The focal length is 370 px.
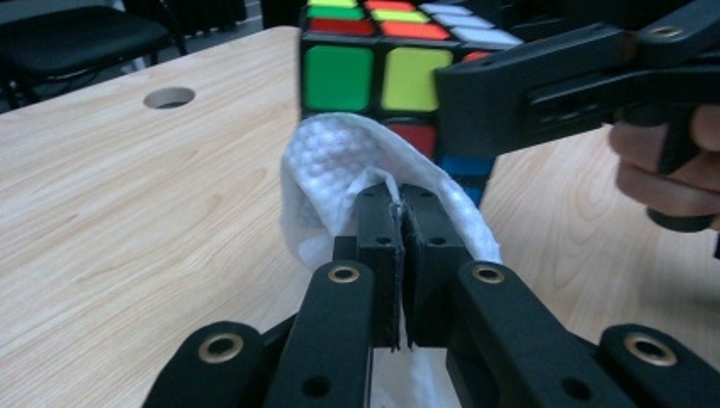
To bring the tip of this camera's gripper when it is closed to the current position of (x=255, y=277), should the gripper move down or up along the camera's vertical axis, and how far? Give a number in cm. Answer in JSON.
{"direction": "down", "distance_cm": 3.6}

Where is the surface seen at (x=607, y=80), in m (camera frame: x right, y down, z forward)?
(0.054, -0.027, 0.080)

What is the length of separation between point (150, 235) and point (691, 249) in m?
0.366

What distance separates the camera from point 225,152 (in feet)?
1.023

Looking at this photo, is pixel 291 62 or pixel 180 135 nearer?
pixel 180 135

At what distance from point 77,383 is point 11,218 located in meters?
0.148

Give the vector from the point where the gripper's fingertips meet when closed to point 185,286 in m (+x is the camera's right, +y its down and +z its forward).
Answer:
(-0.111, 0.040, 0.099)

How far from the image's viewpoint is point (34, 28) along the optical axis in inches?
37.70

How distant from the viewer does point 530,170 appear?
311 mm

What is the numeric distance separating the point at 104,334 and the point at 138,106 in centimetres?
25.5

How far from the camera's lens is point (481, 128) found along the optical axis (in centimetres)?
8.8

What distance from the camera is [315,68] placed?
0.278ft

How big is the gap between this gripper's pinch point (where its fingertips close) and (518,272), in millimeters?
151

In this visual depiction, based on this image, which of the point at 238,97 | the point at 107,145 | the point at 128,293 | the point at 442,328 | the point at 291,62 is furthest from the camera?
the point at 291,62

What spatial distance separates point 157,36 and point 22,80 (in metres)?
0.324

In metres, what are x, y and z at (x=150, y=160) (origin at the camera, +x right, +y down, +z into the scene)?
(-0.172, -0.036, 0.300)

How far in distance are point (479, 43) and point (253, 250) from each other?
18.8cm

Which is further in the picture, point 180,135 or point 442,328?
point 180,135

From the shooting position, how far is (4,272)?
21.5cm

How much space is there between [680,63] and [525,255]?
17.9 cm

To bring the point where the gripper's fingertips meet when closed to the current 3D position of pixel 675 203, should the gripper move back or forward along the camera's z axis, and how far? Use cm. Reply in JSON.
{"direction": "forward", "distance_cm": 2.9}

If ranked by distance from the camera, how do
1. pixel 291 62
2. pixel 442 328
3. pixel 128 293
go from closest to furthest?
1. pixel 442 328
2. pixel 128 293
3. pixel 291 62

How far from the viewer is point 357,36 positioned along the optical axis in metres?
0.083

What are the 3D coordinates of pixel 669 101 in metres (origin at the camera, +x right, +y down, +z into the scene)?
(0.068, -0.023, 0.081)

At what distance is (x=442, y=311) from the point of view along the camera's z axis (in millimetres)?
77

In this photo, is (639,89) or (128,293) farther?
(128,293)

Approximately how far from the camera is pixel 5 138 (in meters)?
0.315
